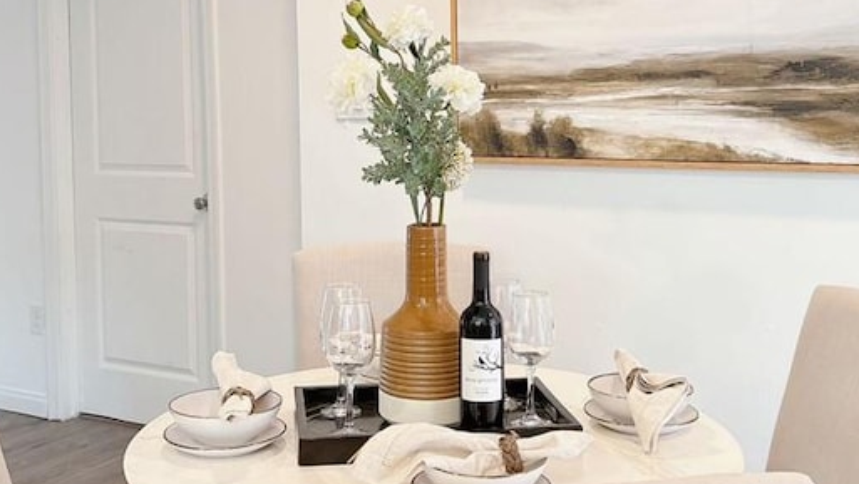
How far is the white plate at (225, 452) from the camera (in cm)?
159.8
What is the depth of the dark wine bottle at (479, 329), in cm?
156.7
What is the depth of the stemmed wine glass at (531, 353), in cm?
167.1
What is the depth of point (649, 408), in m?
1.606
